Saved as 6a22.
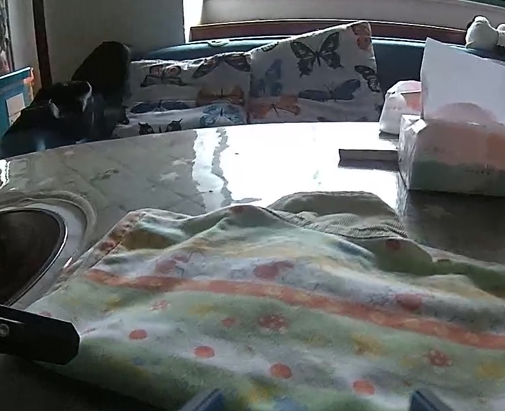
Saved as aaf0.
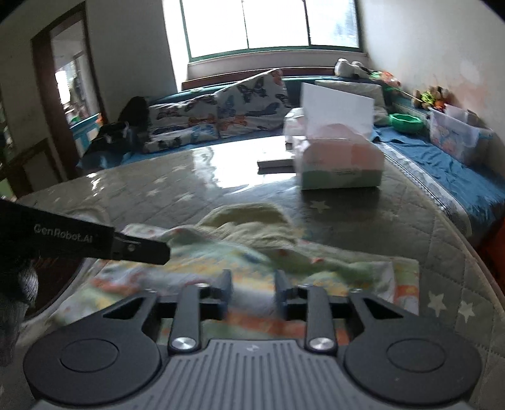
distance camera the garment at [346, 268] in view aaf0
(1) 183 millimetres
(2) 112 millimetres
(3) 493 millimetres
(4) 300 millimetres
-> 1
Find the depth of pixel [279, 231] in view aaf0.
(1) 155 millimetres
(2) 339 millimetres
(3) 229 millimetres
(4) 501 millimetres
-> 3
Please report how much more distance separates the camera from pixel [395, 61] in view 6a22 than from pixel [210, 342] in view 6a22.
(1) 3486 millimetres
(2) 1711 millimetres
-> 2
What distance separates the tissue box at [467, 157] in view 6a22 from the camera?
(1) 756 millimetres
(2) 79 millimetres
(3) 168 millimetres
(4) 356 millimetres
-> 4
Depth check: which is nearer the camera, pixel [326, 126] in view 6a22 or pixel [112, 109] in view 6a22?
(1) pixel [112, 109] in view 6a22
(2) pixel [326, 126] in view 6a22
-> 2
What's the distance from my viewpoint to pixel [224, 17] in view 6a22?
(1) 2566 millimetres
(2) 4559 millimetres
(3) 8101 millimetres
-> 1
